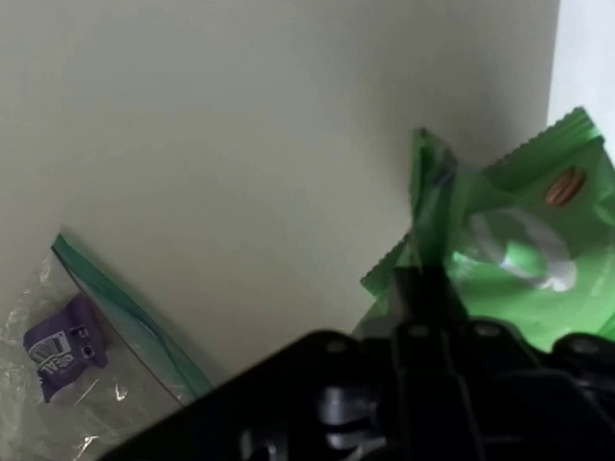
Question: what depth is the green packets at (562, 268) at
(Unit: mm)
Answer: 162 mm.

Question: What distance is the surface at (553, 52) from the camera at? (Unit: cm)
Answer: 29.6 cm.

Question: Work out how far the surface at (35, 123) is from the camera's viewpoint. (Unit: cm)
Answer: 35.0 cm.

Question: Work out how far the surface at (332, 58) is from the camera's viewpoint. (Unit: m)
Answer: 0.315 m.

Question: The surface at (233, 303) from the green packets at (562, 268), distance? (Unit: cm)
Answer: 22.8 cm.

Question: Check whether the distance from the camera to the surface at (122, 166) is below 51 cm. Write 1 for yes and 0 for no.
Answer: 1

